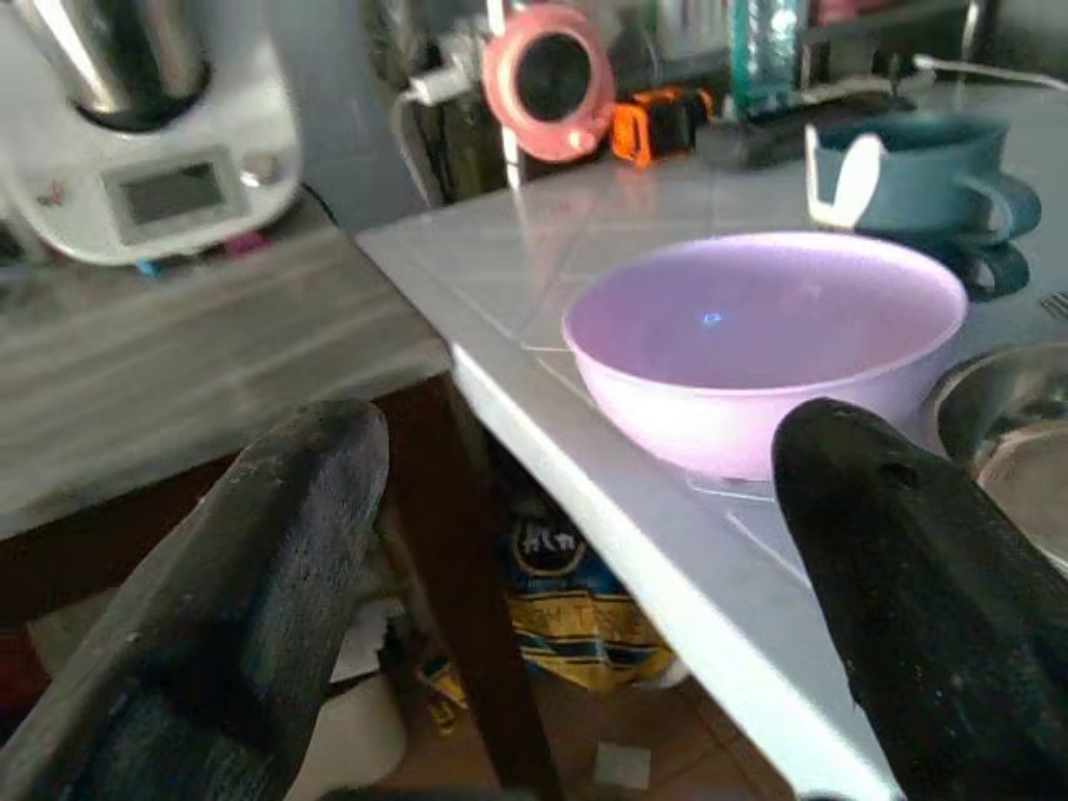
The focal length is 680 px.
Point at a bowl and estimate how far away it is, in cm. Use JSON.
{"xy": [703, 341], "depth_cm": 29.4}
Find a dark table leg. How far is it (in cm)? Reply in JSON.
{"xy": [439, 463], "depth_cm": 45.3}
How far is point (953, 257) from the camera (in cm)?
28.4
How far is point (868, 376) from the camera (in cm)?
19.3
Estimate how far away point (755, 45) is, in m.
0.722
